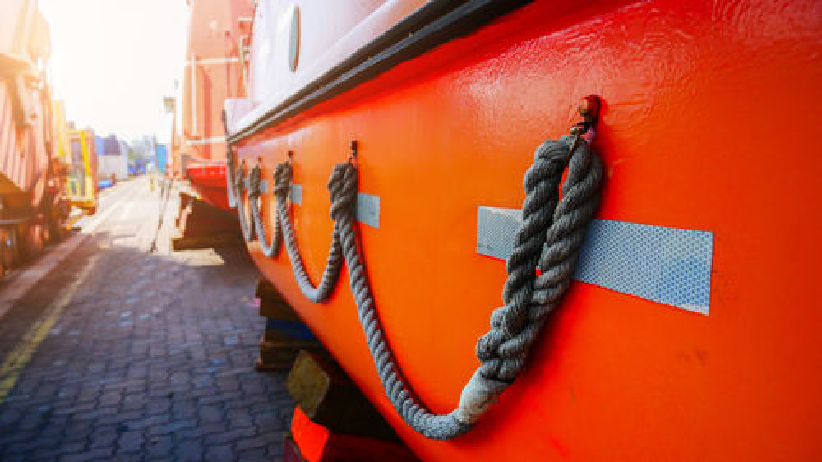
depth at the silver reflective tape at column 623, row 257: 61 cm
